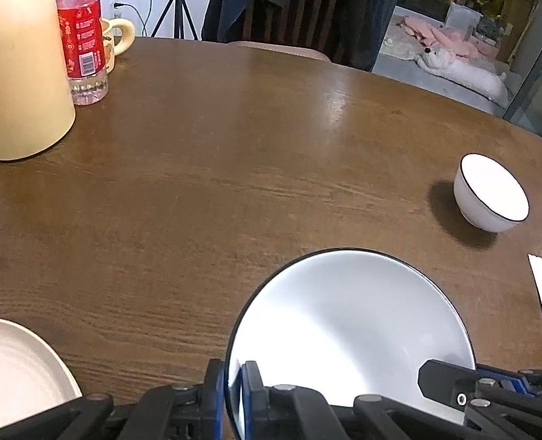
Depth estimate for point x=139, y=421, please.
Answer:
Approximately 3.0 inches
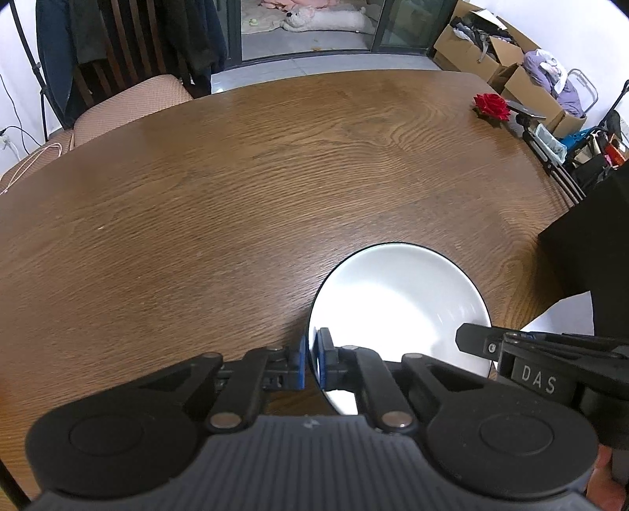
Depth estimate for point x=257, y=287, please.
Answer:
Approximately 8.4 inches
